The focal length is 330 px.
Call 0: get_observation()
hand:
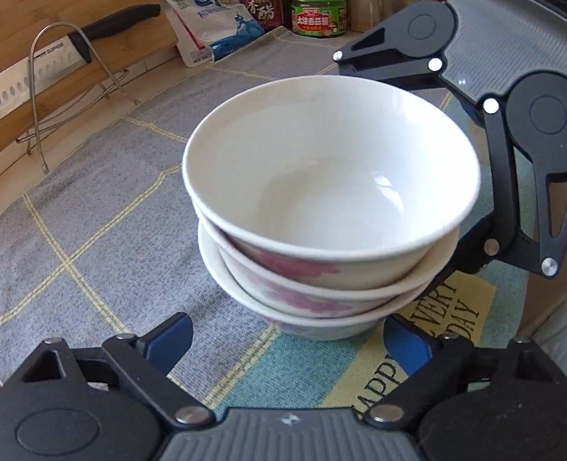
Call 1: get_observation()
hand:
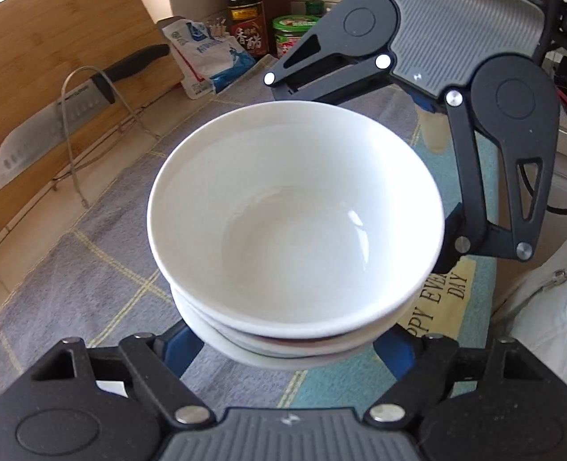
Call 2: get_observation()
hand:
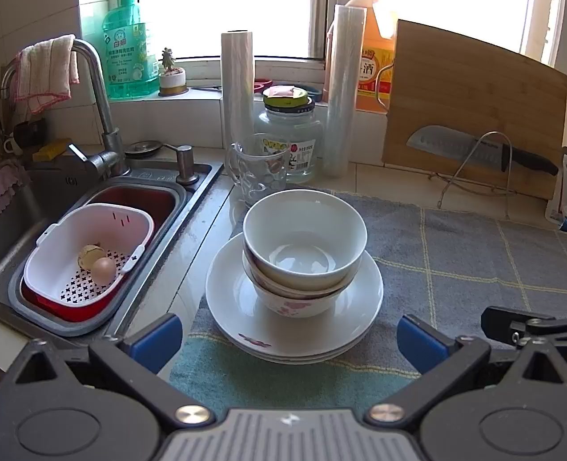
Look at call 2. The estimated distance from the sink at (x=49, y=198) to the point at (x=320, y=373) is 30.7 in.
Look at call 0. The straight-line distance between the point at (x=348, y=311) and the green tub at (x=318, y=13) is 20.3 in.
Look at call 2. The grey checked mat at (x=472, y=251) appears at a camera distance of 16.9 in.
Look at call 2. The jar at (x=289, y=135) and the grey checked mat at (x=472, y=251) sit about 12.9 in from each other.
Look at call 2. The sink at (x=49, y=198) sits 27.2 in from the camera.
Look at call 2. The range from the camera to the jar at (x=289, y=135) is 19.8 in.
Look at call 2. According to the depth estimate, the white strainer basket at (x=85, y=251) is 18.7 in from the camera.
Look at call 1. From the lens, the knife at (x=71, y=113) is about 12.6 in away.
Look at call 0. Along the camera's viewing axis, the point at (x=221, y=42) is 17.0 in out.
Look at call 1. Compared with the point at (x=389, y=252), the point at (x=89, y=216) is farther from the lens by 8.0 in.
